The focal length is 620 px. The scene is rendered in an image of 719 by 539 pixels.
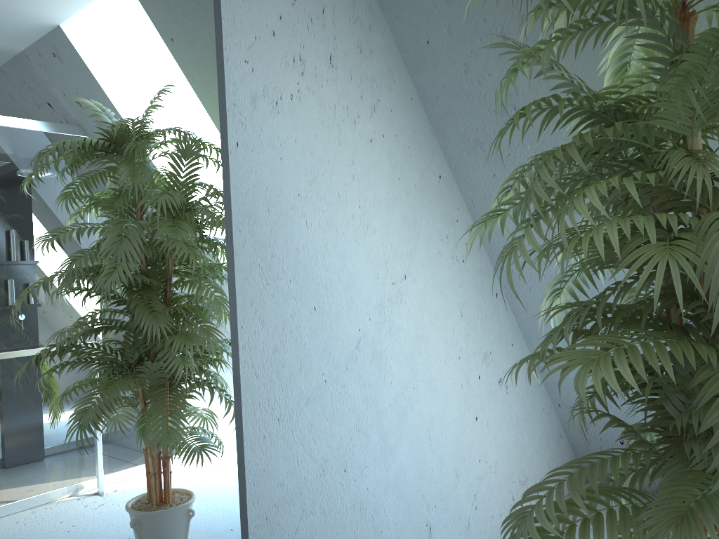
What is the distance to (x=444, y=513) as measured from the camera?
2.33 m

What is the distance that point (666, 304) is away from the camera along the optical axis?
3.84 ft

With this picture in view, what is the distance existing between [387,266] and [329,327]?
1.15 feet

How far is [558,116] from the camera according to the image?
6.83 feet

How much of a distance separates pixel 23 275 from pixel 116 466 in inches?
18.5

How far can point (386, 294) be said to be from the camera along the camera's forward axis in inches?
83.6

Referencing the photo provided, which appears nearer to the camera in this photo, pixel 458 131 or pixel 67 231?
pixel 67 231

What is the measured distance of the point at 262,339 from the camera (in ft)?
5.61

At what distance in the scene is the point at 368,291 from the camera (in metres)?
2.06

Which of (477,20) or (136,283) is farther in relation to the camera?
(477,20)

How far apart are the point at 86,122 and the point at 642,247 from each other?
1.16 metres

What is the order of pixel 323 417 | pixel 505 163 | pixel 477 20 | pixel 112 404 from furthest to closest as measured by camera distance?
pixel 505 163
pixel 477 20
pixel 323 417
pixel 112 404

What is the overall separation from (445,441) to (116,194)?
1.52 meters

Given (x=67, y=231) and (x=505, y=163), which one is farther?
(x=505, y=163)

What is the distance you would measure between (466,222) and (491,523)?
49.1 inches

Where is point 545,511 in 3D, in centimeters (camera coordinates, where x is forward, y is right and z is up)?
(113, 34, -44)

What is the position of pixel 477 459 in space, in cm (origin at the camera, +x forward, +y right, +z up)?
(252, 48, -77)

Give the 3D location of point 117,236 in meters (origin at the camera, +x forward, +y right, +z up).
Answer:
(1.42, -0.55, 0.07)

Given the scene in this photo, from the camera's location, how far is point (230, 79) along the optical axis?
1.66m

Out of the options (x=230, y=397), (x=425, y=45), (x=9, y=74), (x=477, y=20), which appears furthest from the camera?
(x=425, y=45)

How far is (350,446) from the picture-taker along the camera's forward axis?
77.1 inches

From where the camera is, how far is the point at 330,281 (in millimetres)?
1921

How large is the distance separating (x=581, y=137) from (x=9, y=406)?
1254 mm
